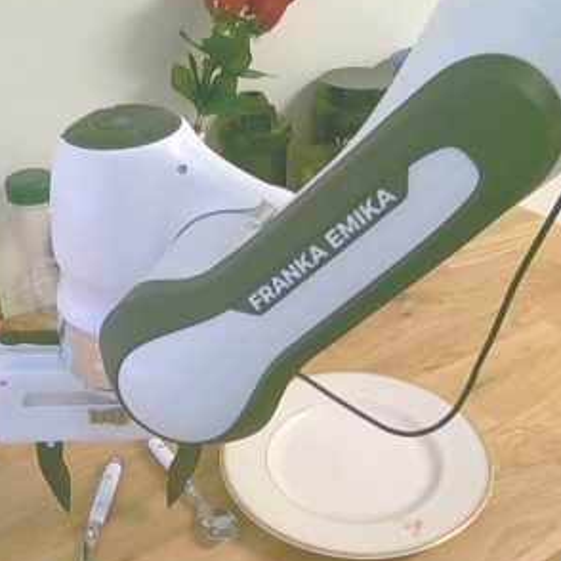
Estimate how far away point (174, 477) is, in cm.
63.7
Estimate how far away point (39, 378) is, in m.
0.533
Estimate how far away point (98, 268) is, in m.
0.450
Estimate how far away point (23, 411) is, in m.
0.553
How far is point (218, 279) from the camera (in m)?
0.347
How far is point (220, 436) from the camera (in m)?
0.389
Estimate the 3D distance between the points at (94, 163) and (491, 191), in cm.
22.2
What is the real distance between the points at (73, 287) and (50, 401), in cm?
11.4
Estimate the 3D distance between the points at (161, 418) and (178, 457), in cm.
24.0
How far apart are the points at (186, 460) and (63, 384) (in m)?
0.132
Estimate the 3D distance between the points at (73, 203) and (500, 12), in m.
0.248
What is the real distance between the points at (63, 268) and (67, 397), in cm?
12.1
